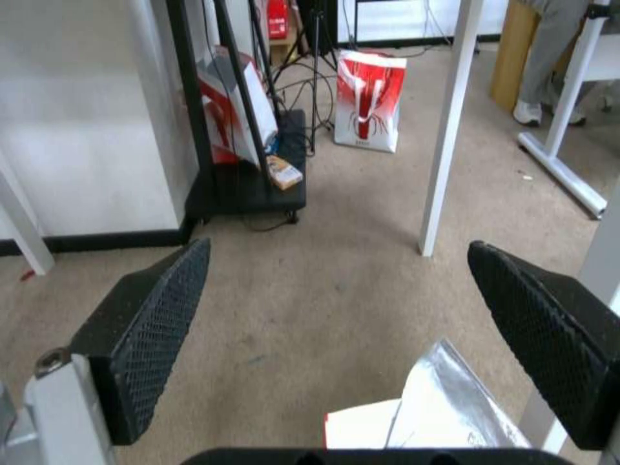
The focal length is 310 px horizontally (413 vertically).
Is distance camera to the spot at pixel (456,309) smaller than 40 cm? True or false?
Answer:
false
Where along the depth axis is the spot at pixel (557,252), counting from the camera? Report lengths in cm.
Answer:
97.4 cm
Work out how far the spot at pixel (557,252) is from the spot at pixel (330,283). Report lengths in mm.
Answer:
723 mm
